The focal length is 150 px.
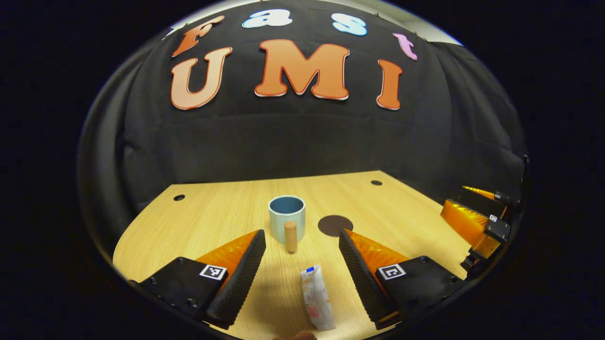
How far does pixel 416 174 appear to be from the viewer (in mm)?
671

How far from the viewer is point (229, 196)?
1.559 feet

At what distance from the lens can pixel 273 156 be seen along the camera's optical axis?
640 millimetres

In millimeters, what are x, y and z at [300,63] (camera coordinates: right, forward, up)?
(-4, 466, 508)

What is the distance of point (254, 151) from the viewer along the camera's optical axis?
61.5 centimetres

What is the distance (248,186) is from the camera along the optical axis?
0.570 metres

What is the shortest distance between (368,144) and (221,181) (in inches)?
29.19

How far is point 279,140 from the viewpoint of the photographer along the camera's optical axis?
0.615m

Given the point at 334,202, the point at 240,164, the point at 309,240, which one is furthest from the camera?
the point at 240,164

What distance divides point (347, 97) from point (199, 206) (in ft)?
2.448

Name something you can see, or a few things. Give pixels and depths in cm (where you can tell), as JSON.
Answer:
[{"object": "pale blue cup", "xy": [287, 215]}, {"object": "toothpaste tube", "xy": [316, 297]}, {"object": "dark round coaster", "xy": [335, 225], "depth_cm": 34.1}, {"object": "wooden table", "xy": [188, 231], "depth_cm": 27.1}, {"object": "wooden handle", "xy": [290, 236], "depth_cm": 24.0}]

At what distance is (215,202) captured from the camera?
425 mm

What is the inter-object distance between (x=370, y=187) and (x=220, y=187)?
602 mm

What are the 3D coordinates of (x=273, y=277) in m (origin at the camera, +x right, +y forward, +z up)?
(-0.048, 0.194, -0.200)

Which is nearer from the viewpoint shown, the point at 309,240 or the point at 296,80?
the point at 309,240

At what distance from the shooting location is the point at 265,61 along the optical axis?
436 mm

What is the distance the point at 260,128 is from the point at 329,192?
15.45 inches
